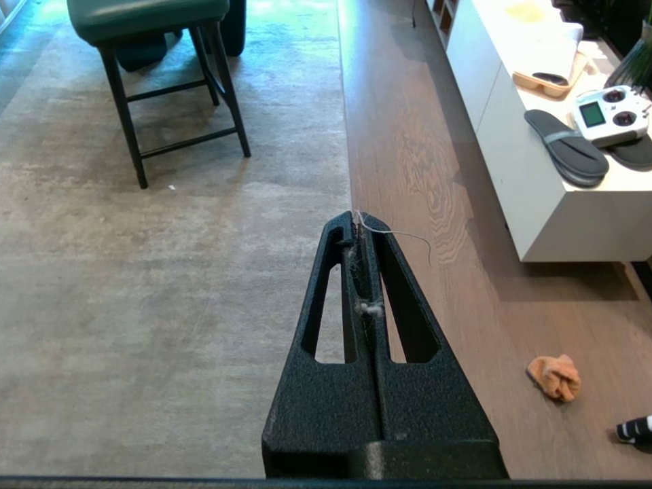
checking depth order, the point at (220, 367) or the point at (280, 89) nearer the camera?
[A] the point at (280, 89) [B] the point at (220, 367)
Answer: B
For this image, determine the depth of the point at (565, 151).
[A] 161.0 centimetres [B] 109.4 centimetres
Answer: B
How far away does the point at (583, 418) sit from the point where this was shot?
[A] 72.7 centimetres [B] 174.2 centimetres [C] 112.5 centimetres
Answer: C
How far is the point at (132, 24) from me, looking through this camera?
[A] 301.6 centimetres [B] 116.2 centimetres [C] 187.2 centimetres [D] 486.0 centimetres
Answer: B
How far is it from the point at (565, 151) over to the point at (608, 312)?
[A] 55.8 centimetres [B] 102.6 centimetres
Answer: A
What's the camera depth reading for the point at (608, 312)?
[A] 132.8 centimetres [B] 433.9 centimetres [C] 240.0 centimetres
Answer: A
